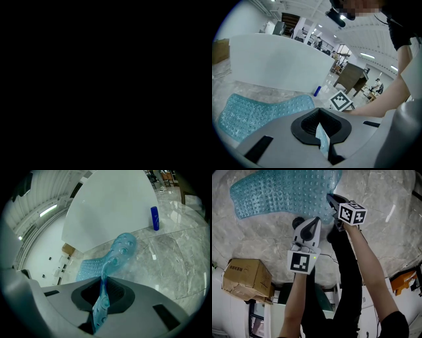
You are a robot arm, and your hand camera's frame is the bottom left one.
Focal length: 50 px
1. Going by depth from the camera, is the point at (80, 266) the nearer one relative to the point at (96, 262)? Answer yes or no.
No
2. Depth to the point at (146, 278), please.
19.7 cm
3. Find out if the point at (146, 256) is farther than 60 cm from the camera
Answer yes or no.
No
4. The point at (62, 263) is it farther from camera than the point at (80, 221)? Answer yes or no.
Yes
